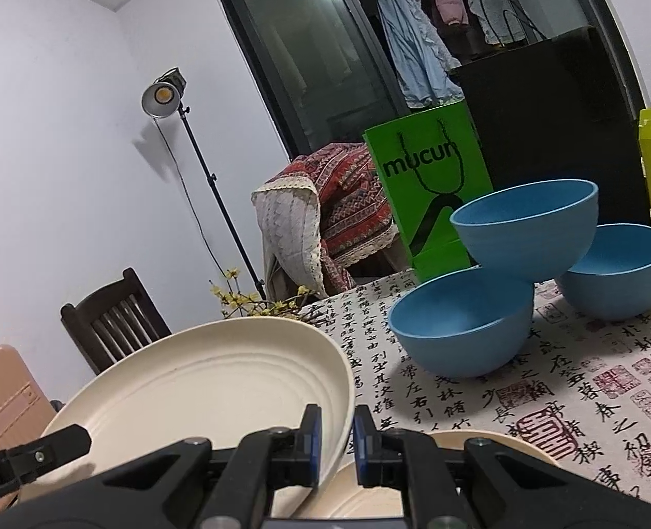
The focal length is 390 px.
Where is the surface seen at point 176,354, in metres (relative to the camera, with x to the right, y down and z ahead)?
(-0.096, 0.055, 0.229)

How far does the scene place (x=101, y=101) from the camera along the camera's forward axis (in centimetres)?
148.0

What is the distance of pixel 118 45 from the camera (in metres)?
1.75

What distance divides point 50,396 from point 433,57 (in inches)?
109.53

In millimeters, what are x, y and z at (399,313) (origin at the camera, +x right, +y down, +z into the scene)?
(79, 51, 402)

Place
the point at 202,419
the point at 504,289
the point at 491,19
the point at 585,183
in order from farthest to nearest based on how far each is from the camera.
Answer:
the point at 491,19, the point at 504,289, the point at 585,183, the point at 202,419

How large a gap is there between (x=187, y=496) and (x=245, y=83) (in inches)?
84.79

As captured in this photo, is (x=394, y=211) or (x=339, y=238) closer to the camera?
(x=394, y=211)

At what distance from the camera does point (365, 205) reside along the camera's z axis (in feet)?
3.87

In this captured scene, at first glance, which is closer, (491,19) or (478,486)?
(478,486)

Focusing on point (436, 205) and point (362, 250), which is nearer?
point (436, 205)

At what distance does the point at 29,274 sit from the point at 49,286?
0.08 m

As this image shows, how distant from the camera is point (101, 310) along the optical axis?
3.484 feet

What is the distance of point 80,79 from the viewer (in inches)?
53.07

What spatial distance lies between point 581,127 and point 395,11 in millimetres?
2491

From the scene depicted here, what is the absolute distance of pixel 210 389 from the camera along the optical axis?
0.667 ft

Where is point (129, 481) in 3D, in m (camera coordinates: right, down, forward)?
(-0.043, 0.045, 0.065)

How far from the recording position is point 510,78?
503mm

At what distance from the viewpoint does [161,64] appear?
1861 mm

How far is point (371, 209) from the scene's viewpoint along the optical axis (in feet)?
3.86

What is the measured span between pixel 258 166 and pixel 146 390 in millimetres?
1880

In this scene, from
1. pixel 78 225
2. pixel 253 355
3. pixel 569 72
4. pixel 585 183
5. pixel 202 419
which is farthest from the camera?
pixel 78 225

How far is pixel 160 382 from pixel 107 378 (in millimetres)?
37
